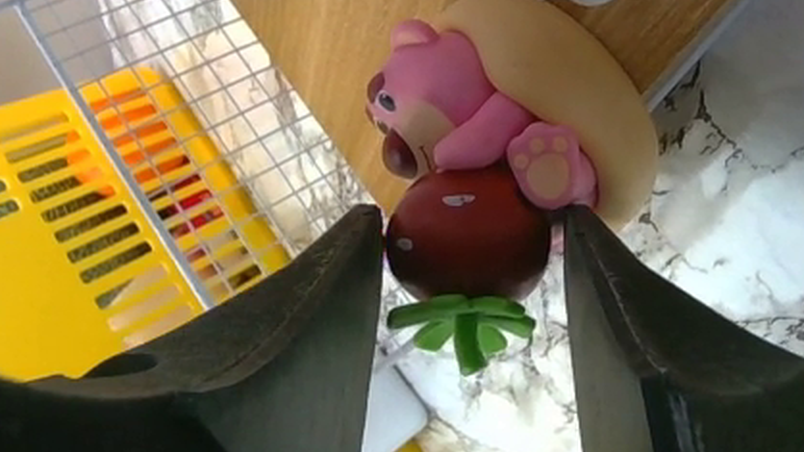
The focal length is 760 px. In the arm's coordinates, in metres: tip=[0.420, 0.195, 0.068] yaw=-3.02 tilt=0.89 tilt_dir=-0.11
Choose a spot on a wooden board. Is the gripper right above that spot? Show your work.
Wooden board: pixel (320, 14)
Spot straight below the gripper: (472, 225)
Gap right in the image ≈ -0.122 m
Gap up in the image ≈ -0.020 m (measured parallel to the ground, though from here the point appears above the landing spot)
Image right, in the arm's axes = (cos(yaw), sin(yaw)) = (cos(-3.02), sin(-3.02)) = (-0.993, -0.121)
Image up, in the arm's axes = (-sin(yaw), cos(yaw)) = (0.121, -0.993)
Move = gap right * image right + gap up * image up = -0.122 * (-0.993, -0.121) + (-0.020) * (0.121, -0.993) = (0.119, 0.035) m
Target = tip + move = (0.420, 0.195) + (0.119, 0.035) = (0.539, 0.230) m
Distance to move = sqrt(0.119^2 + 0.035^2) = 0.124 m
Lined up (within 0.02 m)? 0.124 >= 0.02, so no
